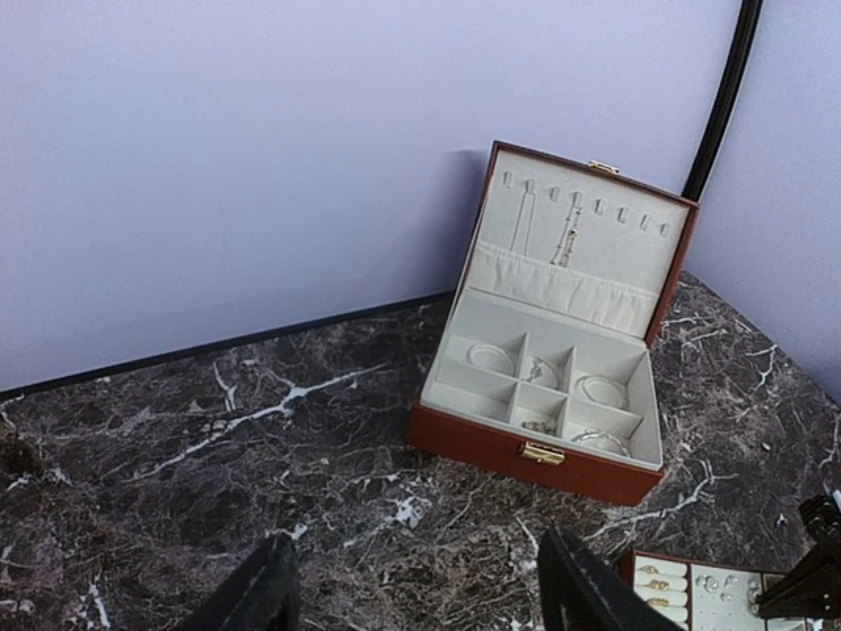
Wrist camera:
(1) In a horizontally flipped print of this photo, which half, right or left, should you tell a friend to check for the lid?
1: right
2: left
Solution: 2
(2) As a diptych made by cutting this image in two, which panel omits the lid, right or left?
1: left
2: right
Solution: 1
